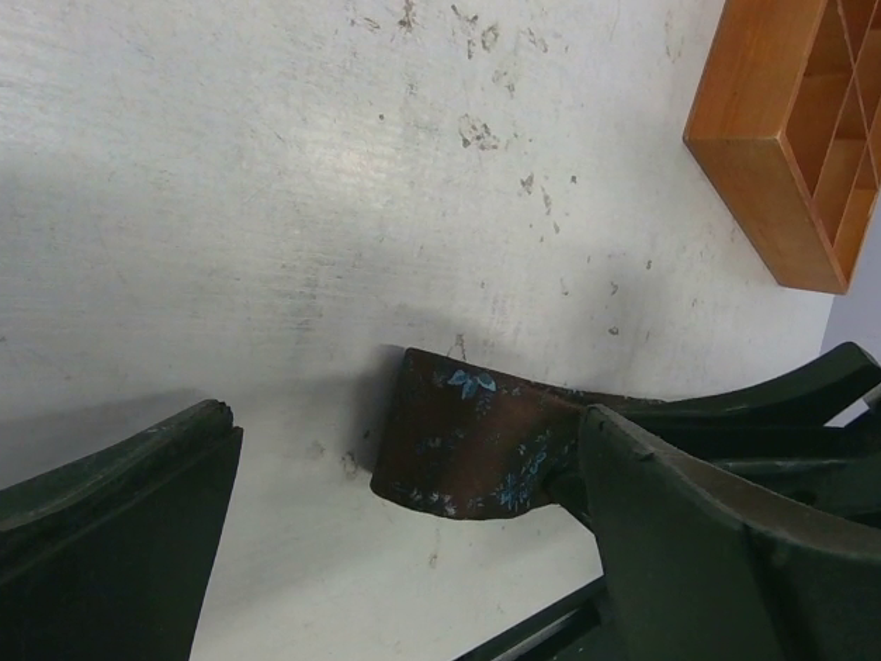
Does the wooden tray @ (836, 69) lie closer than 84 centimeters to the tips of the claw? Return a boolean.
True
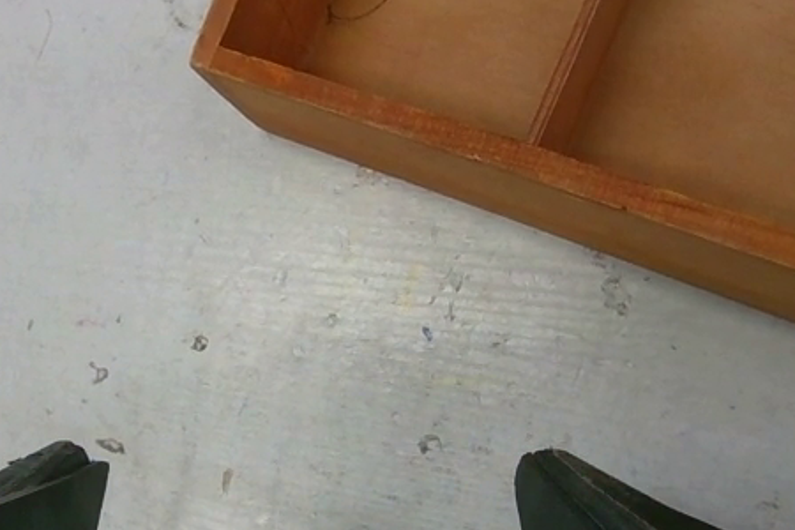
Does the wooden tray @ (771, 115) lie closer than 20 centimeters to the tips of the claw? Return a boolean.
True
